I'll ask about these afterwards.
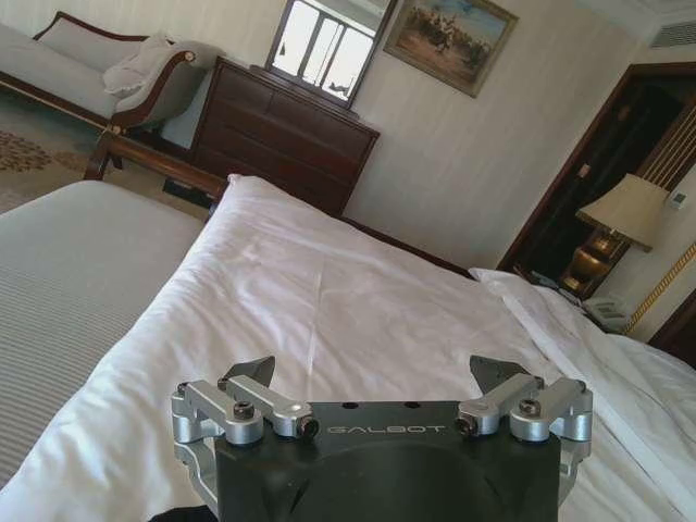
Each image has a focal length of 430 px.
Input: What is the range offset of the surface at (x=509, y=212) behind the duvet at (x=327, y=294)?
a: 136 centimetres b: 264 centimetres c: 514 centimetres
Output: b
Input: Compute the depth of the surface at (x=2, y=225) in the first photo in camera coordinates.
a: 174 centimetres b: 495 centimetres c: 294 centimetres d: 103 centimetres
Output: d
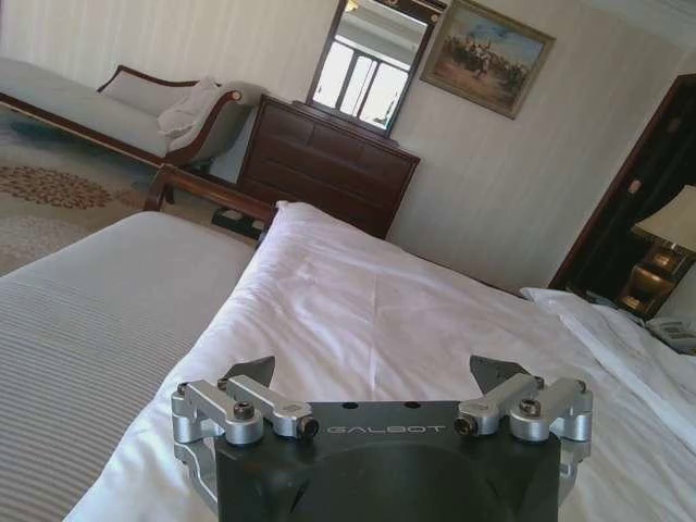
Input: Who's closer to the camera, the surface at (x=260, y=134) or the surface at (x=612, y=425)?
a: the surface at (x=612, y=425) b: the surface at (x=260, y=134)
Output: a
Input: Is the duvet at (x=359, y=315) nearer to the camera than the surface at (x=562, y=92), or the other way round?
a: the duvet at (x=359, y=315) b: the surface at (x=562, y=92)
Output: a
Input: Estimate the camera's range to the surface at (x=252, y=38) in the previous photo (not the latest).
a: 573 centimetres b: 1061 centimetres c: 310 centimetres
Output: c
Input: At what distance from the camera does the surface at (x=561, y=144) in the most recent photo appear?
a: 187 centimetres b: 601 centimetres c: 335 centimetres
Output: c
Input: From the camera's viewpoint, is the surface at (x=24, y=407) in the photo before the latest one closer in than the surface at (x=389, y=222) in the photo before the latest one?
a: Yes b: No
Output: a
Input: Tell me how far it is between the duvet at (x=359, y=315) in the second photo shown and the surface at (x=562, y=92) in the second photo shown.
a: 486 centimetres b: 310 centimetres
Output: b
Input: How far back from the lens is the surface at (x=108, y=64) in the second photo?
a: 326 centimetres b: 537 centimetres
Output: a
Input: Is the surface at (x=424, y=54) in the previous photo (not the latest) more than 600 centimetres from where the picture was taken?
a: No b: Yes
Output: a
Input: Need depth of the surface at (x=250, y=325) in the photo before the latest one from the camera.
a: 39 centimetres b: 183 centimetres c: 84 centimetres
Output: c
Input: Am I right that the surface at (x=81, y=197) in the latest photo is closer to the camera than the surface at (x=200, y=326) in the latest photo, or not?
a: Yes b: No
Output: b
